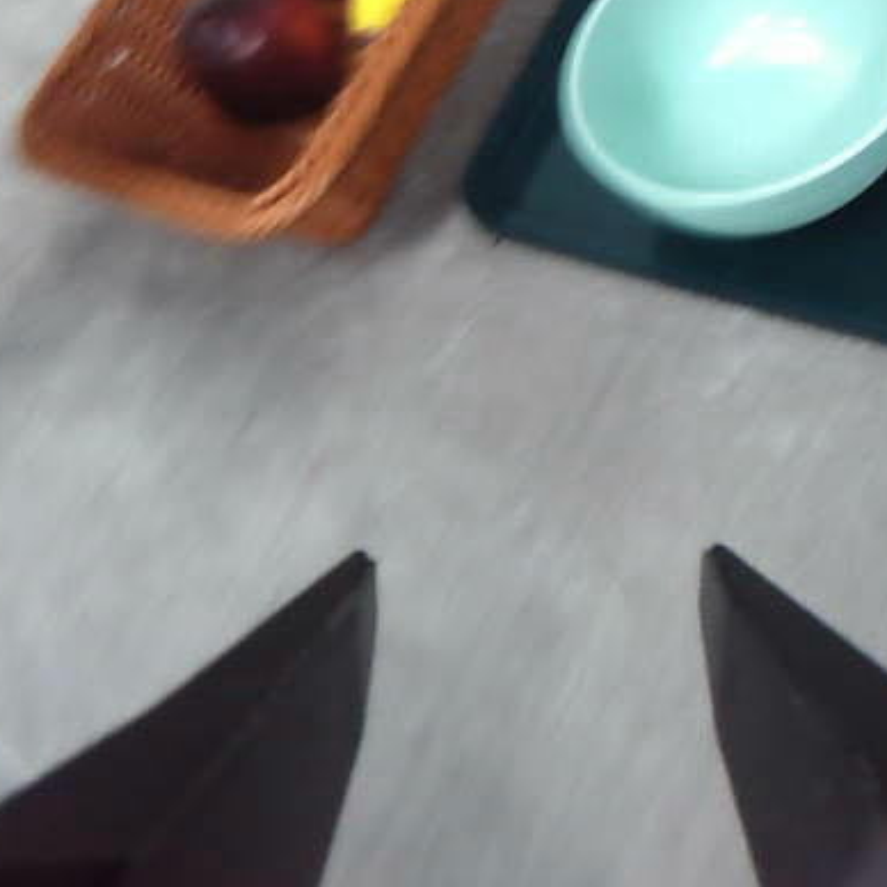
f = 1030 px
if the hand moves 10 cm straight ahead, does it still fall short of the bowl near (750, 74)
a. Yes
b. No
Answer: a.
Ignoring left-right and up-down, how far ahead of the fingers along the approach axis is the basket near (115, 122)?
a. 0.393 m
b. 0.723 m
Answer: a.
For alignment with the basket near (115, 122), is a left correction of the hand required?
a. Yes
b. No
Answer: a.
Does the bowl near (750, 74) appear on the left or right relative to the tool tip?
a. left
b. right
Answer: b.
